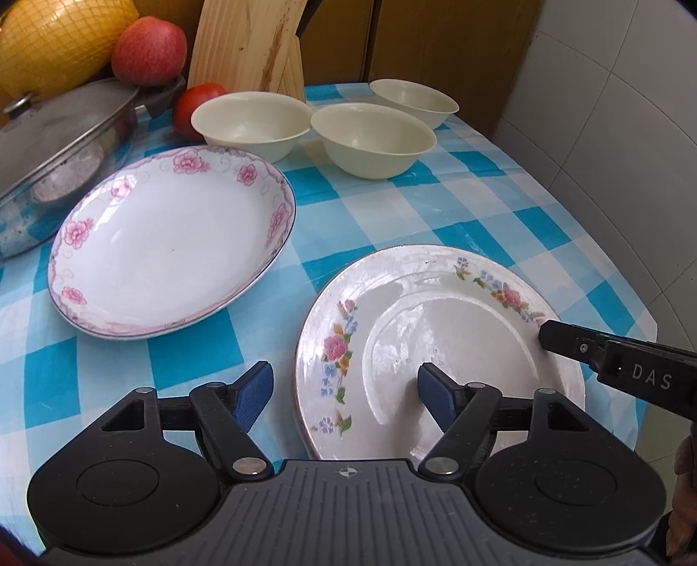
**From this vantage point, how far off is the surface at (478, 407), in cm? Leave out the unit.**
8.7

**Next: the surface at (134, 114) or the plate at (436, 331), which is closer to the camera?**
plate at (436, 331)

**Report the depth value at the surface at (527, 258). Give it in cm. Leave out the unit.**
25.4

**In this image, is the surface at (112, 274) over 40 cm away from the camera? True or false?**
False

